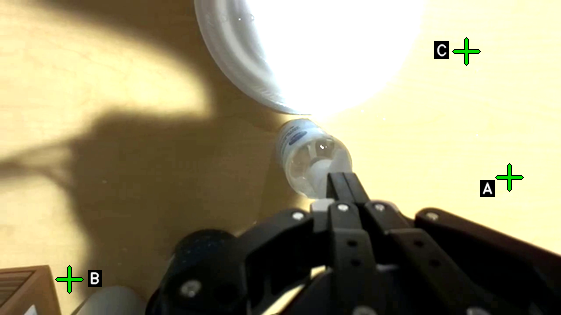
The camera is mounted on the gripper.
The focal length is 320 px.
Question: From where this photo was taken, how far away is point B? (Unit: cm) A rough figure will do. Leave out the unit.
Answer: 37

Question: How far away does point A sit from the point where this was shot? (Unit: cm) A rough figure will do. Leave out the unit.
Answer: 42

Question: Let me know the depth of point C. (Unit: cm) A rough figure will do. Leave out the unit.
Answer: 36

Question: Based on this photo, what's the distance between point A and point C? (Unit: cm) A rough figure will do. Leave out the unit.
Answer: 18

